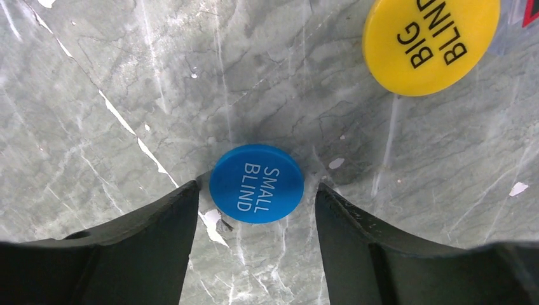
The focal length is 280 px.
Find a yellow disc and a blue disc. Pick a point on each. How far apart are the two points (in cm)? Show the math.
Yellow disc: at (427, 36), depth ≈ 10.6 cm
Blue disc: at (257, 178), depth ≈ 14.1 cm
Offset in the image plane ≈ 9.0 cm
Depth offset = 14.1 - 10.6 = 3.5 cm
Total distance = √(offset in the image plane² + depth offset²) = √(9.0² + 3.5²) = 9.7 cm
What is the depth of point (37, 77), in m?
0.120
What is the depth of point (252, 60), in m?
0.116
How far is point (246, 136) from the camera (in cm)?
13.5
